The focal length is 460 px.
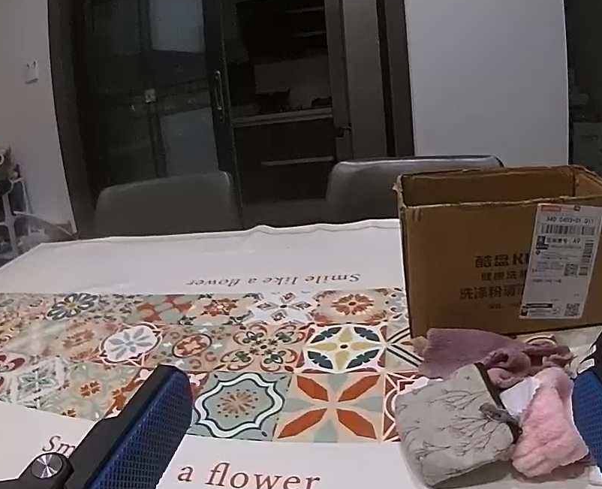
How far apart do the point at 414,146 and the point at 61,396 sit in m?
1.428

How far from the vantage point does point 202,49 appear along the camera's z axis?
1.744 metres

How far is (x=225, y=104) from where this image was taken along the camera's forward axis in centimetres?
177.8

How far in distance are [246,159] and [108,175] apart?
175.8 cm

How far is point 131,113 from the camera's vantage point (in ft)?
6.244

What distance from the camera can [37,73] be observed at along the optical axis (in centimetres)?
179.9

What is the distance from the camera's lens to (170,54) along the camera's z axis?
1775 mm

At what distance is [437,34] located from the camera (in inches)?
56.39

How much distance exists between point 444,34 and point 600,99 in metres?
2.637

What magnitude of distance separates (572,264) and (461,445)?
231 millimetres

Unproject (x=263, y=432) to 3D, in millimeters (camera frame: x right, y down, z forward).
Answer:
(-36, 159, 373)

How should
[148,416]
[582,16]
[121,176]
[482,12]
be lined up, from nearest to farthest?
1. [148,416]
2. [482,12]
3. [121,176]
4. [582,16]

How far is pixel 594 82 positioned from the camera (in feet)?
10.242

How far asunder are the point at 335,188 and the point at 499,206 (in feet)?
1.810

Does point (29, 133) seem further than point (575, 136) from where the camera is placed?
No

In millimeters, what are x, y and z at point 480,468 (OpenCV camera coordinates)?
(125, 165, 290)

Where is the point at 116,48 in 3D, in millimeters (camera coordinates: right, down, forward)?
(-851, -848, 1813)

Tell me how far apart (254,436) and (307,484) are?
2.90 inches

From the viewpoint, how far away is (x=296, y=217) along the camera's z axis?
334.8 centimetres

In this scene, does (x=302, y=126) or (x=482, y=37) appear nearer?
(x=482, y=37)

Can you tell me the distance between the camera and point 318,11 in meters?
3.392

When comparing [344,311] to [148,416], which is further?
[344,311]

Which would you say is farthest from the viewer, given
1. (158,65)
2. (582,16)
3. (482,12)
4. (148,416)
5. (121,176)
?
(582,16)
